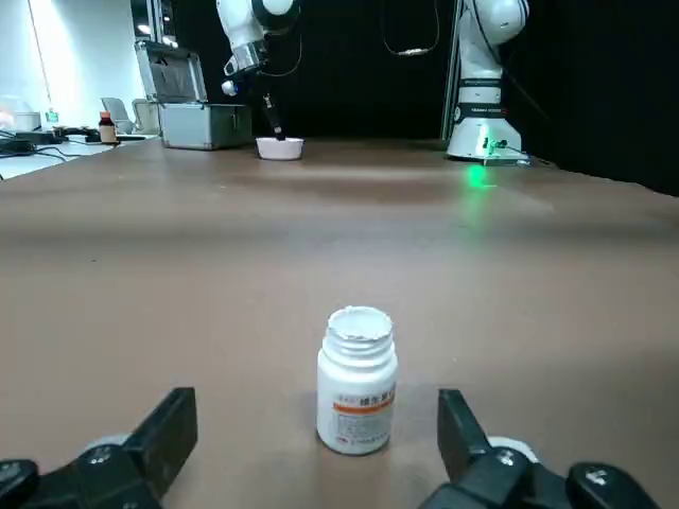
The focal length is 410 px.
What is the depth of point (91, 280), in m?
0.328
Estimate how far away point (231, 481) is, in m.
0.160
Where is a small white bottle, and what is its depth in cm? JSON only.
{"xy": [357, 355], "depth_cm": 16.1}
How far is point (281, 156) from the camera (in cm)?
101.2
